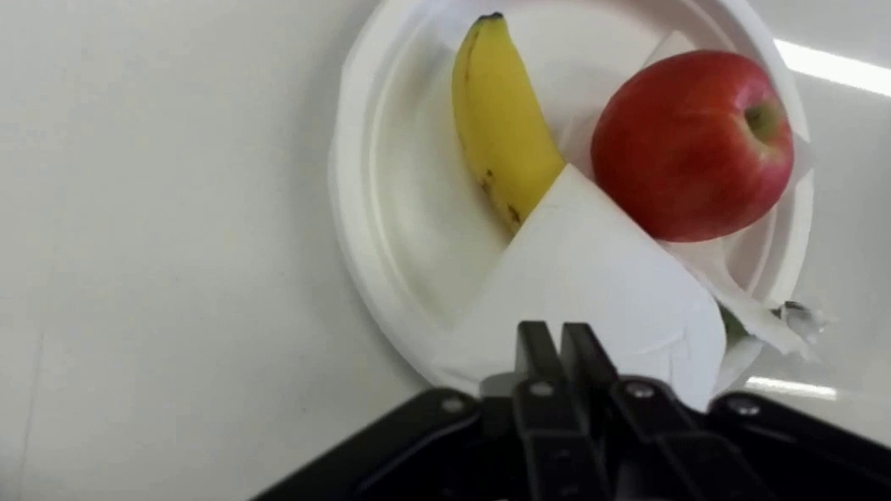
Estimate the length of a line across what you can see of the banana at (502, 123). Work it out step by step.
Physical size ≈ 3.4 cm
Edges: (460, 141), (540, 108)
Size in pixels = √((540 − 460)² + (141 − 108)²) = 87 px
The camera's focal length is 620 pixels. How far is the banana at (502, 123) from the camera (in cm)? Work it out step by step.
Depth = focal length × physical size ÷ size in pixels = 620 × 3.4 ÷ 87 = 24.2 cm
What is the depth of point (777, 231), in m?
0.298
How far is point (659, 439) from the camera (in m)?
0.105
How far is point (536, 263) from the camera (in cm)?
20.9
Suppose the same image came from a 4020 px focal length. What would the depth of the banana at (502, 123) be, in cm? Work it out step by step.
Depth = focal length × physical size ÷ size in pixels = 4020 × 3.4 ÷ 87 = 157.1 cm
